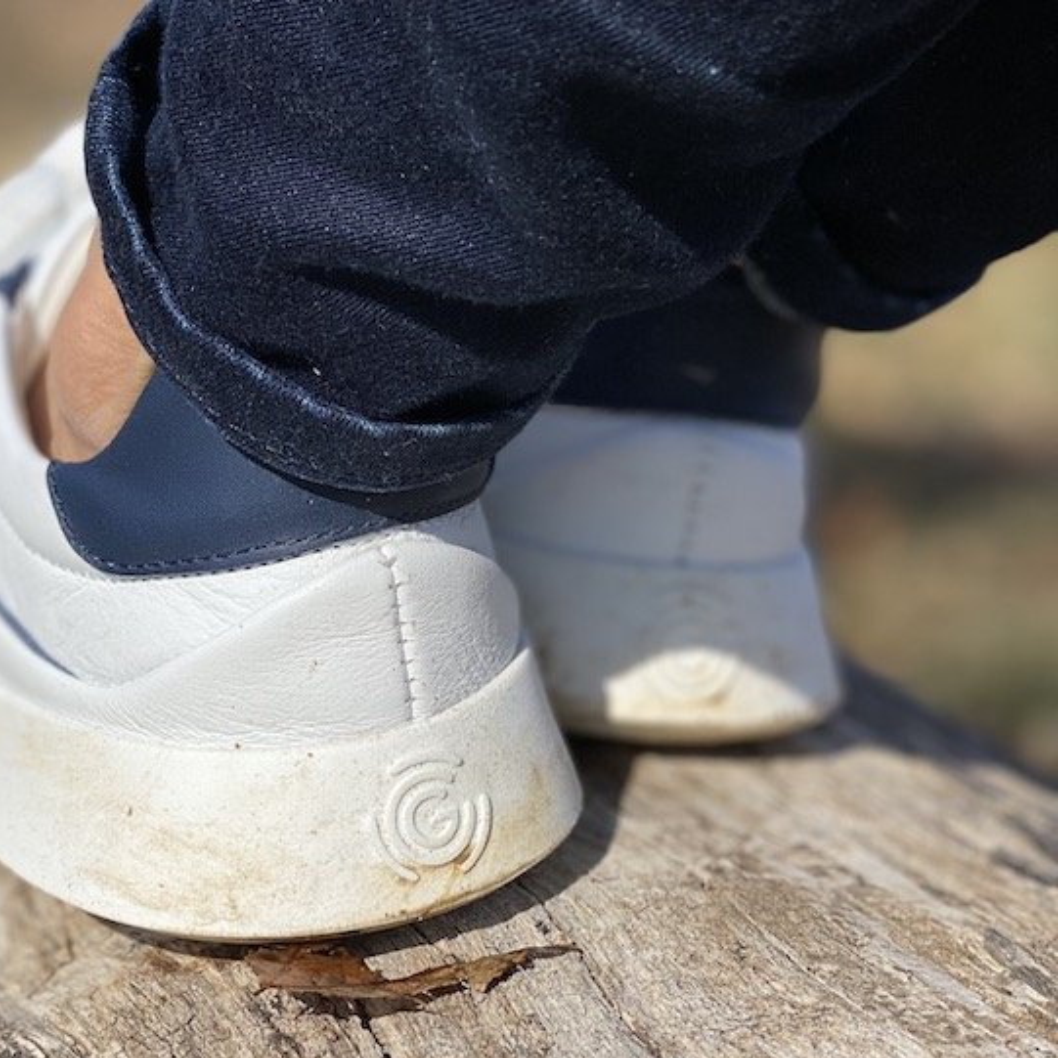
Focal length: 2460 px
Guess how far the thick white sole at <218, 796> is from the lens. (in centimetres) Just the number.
51.6

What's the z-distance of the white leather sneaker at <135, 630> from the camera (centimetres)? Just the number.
52.3

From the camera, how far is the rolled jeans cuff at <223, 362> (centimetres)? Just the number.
48.2

